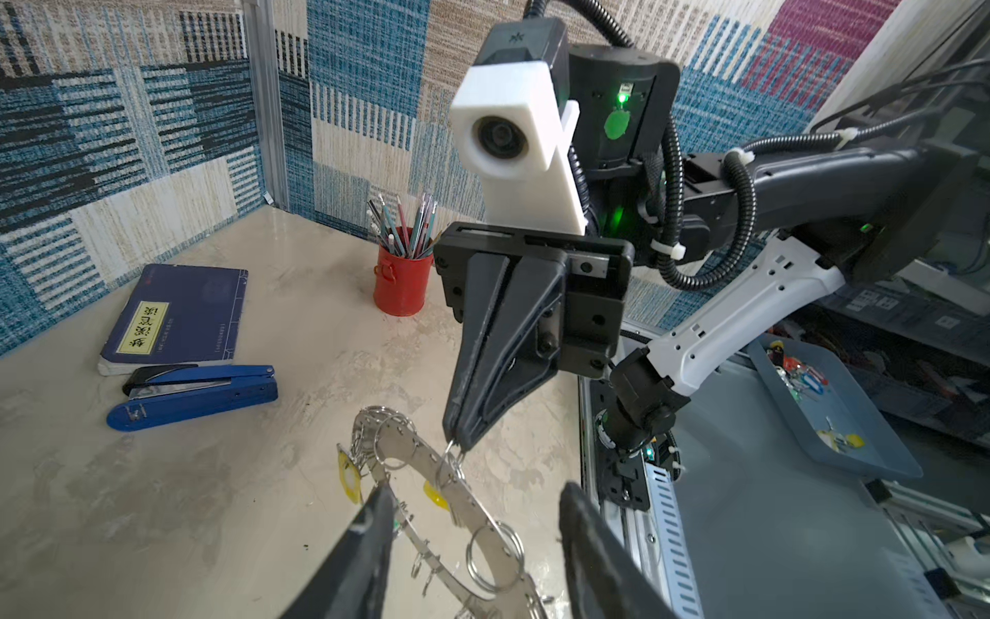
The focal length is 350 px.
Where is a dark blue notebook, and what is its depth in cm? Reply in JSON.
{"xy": [180, 316], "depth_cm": 48.2}
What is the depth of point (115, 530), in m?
0.32
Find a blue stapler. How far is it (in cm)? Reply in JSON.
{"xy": [170, 392], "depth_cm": 39.1}
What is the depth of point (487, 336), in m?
0.15
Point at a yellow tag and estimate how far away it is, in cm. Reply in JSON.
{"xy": [139, 338], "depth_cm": 43.8}
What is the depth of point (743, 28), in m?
0.49
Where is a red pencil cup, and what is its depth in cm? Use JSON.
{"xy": [400, 274], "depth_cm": 55.9}
